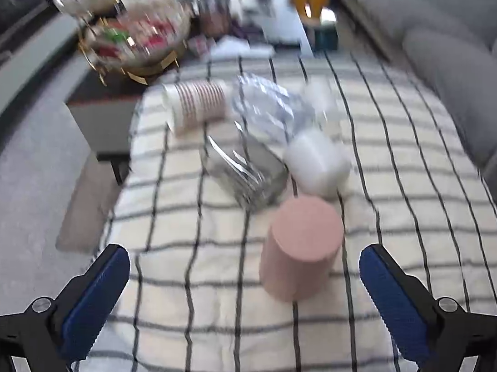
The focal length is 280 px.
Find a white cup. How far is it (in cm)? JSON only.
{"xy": [319, 165], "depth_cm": 33.0}
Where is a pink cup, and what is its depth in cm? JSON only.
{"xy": [304, 239], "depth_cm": 21.4}
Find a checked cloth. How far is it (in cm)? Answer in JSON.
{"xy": [196, 359], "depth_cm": 23.1}
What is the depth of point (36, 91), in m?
1.489
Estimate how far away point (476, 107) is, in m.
0.636
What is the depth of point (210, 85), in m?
0.431
